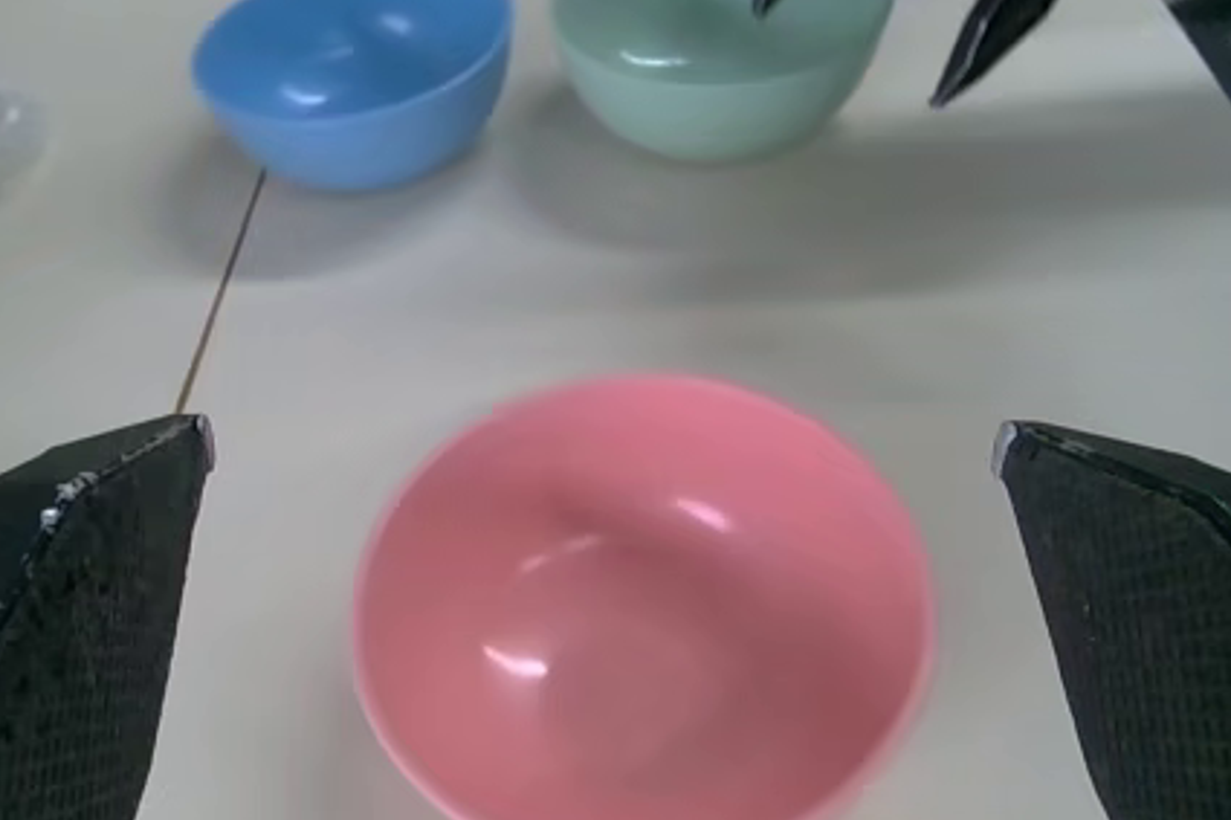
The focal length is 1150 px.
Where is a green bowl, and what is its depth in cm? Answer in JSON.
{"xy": [618, 18], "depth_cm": 45.2}
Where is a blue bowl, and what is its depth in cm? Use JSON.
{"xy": [354, 76], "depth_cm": 46.1}
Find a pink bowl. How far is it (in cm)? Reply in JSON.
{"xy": [644, 601], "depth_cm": 28.7}
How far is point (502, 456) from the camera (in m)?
0.286
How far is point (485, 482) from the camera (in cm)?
28.5
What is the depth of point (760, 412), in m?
0.274
